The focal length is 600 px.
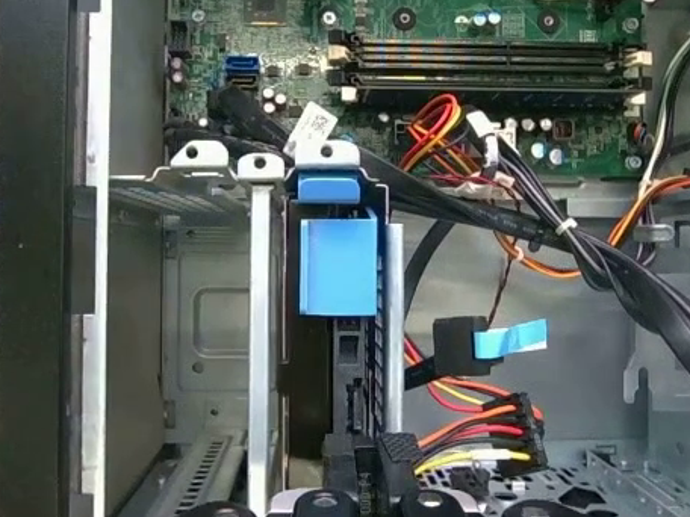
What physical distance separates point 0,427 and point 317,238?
89mm

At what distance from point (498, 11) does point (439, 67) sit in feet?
0.15

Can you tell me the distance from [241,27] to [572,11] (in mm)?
171

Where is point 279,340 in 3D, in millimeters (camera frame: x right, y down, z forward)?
(-18, 23, 166)

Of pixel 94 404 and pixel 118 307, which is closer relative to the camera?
pixel 94 404

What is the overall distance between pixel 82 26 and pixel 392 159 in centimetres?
18.1

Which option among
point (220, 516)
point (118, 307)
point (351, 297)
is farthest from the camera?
point (118, 307)

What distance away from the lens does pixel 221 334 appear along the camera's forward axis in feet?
1.02

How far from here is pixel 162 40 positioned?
281mm

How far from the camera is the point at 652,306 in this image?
22.2 cm

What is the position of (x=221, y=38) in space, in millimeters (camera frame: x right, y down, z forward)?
(-62, -111, 295)

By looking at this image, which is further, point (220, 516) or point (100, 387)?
point (100, 387)

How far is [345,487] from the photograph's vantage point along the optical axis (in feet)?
0.43

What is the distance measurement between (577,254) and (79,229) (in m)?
0.19

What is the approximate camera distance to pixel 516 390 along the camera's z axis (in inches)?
12.85

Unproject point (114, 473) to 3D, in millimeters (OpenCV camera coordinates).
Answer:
(-81, 76, 212)

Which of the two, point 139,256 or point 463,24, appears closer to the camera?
point 139,256

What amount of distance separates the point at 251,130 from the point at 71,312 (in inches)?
4.77

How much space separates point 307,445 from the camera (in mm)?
166

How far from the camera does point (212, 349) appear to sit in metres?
0.31

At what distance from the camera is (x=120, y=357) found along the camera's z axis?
228mm

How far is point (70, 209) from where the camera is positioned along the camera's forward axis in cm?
14.3

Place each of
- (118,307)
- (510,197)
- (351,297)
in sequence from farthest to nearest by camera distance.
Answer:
(510,197), (118,307), (351,297)
